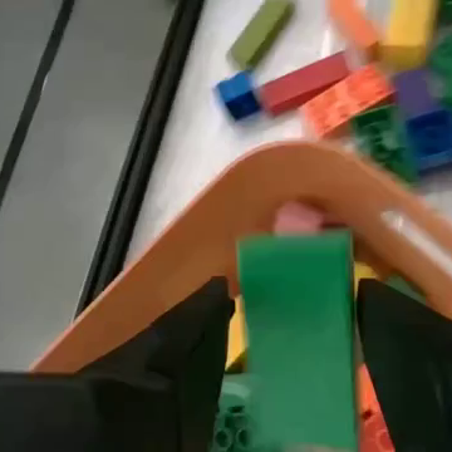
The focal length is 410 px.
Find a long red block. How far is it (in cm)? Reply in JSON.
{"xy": [285, 93], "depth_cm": 32.8}
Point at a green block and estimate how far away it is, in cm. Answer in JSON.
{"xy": [296, 268], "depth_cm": 10.6}
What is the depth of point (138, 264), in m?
0.210
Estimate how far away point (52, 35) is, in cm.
170.1
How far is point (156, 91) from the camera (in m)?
0.371
